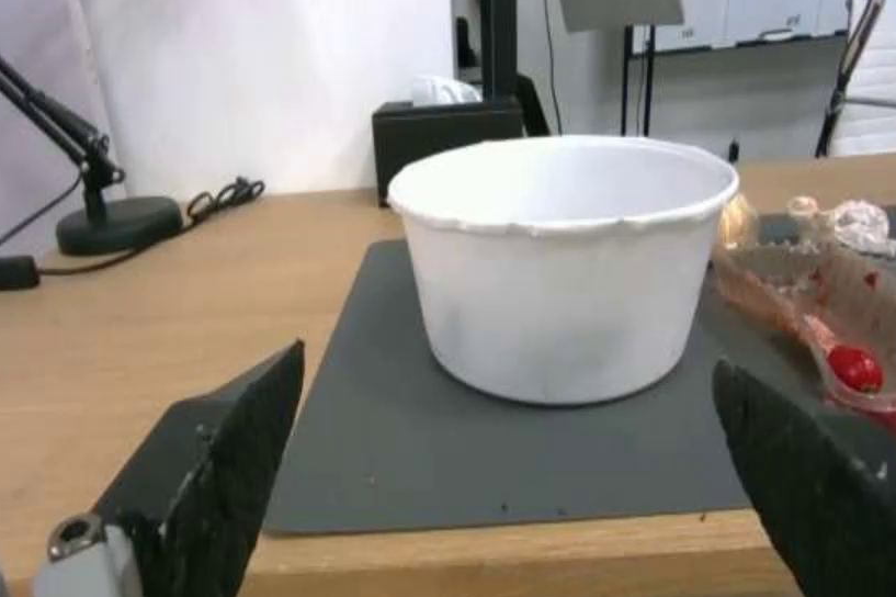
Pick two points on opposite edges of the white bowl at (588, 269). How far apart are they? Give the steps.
Actual size: about 18.1 cm
Endpoints: (414, 269), (704, 269)
Size in the image = 704 - 414 = 290 px
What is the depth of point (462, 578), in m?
0.251
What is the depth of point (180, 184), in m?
0.847
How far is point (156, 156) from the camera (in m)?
0.834
